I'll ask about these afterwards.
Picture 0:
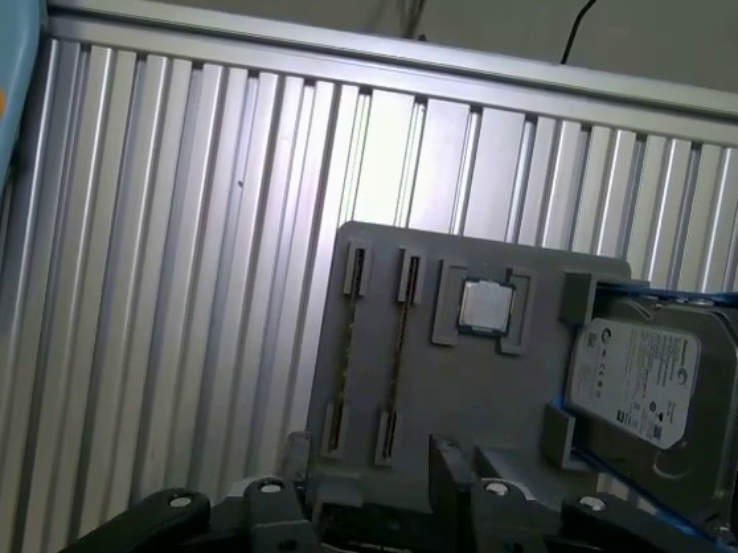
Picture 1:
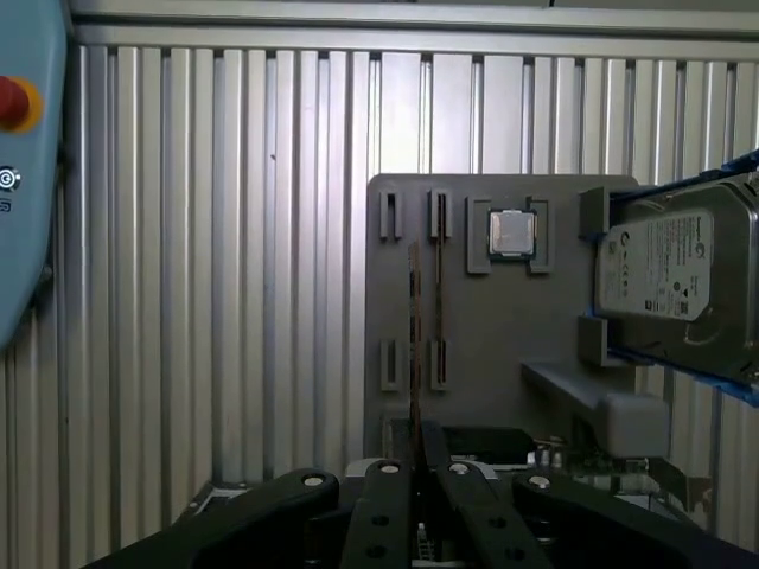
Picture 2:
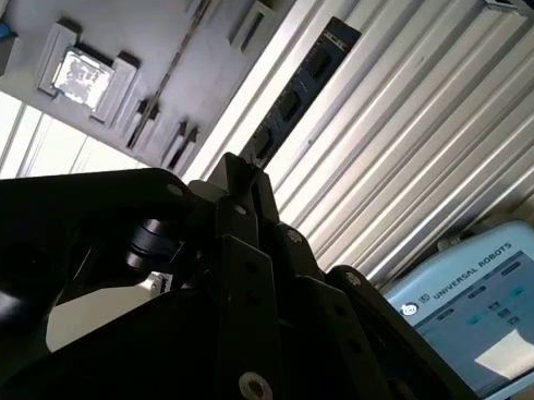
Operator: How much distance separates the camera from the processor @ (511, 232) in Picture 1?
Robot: 342mm.
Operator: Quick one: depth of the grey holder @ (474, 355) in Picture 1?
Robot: 357mm.
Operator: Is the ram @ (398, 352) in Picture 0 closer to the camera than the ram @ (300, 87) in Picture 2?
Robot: No.
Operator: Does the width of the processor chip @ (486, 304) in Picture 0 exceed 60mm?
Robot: No.
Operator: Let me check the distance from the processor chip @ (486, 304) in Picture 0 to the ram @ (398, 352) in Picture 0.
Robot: 67mm.
